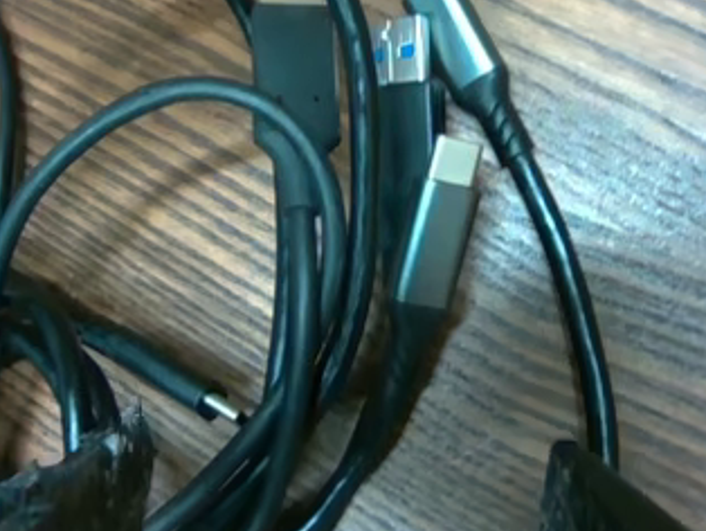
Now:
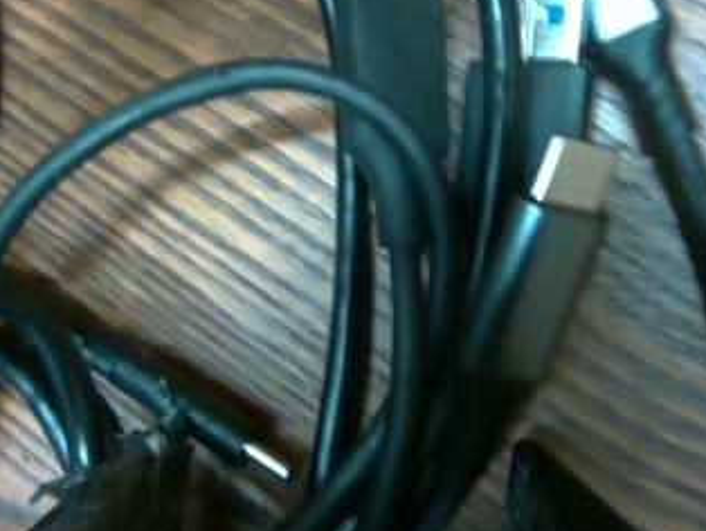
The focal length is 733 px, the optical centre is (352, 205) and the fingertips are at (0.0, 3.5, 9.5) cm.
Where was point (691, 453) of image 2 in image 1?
[546, 389]
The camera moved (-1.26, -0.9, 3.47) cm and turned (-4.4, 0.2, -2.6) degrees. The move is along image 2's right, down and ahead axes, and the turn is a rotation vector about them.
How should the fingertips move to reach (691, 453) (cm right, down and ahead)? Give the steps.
Match in image 1: (546, 389)
Lens distortion: small
With the camera's turn undone = (546, 389) rotated by (4.4, -0.2, 2.6) degrees = (533, 338)
Disparity in x = 533 − 691 = -158 px
Pixels from centre = 533 − 352 = 181 px
Depth = (focal length × move right − pixels from centre × move ahead) ÷ disparity = (733 × (-1.26) − 181 × 3.47) ÷ (-158) = (-923.58 − 628.07) ÷ (-158) = -1551.65 ÷ (-158) = 9.8 cm
Right of the camera = (x − centre x) × depth ÷ focal length = (691 − 352) × 9.8 ÷ 733 = 4.5 cm
Down from the camera = (y − centre y) × depth ÷ focal length = (453 − 205) × 9.8 ÷ 733 = 3.3 cm
From the fingertips = (right, down, depth) − fingertips = (4.5, 3.3, 9.8) − (0.0, 3.5, 9.5) = (4.5, -0.2, 0.3) cm
Would closing now pinch that exact spot? maybe
